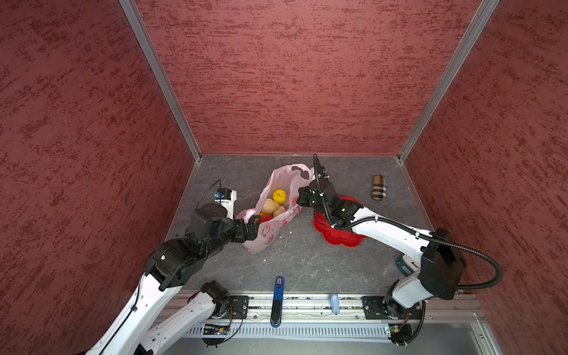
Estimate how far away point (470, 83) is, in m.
0.82
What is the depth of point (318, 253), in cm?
88.4
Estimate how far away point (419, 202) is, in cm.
111.2
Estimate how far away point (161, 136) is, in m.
0.93
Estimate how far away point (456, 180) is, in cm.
87.1
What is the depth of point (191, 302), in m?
0.60
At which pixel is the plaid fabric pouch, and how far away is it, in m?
(379, 188), 1.046 m
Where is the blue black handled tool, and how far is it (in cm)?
(280, 280), 78.1 cm
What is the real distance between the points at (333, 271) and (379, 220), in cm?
41.2
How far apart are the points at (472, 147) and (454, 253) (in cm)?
55.4
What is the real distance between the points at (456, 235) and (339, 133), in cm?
68.3
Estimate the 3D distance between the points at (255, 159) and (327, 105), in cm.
49.4
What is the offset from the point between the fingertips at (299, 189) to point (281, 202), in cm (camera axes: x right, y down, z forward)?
-7.7, 7.0, 16.0
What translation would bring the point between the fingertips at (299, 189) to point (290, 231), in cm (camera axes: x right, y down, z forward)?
-3.8, 19.0, 11.1
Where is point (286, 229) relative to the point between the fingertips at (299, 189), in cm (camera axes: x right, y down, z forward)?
-5.5, 18.3, 11.7
